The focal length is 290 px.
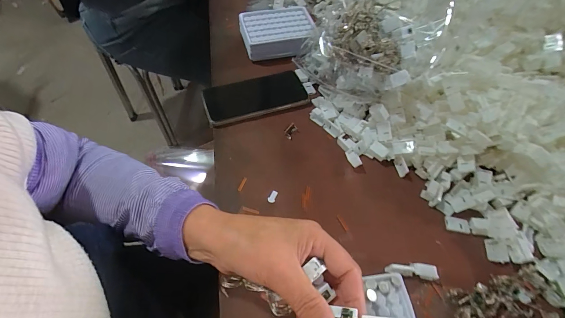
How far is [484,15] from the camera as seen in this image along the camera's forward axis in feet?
1.53

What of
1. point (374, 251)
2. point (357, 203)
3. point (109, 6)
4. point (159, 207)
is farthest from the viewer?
point (109, 6)

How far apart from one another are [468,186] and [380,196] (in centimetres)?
12.2

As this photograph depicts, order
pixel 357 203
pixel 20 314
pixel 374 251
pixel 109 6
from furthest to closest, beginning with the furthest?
pixel 109 6
pixel 357 203
pixel 374 251
pixel 20 314

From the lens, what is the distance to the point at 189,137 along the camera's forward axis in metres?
1.44

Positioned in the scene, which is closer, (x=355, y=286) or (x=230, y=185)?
(x=355, y=286)

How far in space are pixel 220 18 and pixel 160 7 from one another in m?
0.30

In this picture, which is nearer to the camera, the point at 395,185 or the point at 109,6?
the point at 395,185

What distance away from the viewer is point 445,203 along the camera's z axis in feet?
1.28

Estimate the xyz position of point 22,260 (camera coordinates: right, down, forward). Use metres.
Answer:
(-0.166, 0.065, 0.184)

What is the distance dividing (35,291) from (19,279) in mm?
12

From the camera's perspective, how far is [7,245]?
18.2 cm

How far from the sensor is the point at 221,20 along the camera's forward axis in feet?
2.01

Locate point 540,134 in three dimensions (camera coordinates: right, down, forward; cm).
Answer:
(33.0, -3.2, 36.7)

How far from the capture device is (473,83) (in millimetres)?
406

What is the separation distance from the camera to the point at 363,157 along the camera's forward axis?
0.43 meters

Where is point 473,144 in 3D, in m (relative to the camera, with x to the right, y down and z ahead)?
(0.251, -0.019, 0.377)

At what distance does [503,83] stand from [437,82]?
81 millimetres

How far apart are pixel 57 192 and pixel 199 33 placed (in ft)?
2.30

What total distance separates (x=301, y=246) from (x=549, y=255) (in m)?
0.33

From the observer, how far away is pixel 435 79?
1.394 ft

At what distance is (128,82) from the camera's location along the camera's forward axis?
1.29m

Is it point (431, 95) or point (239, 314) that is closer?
point (239, 314)
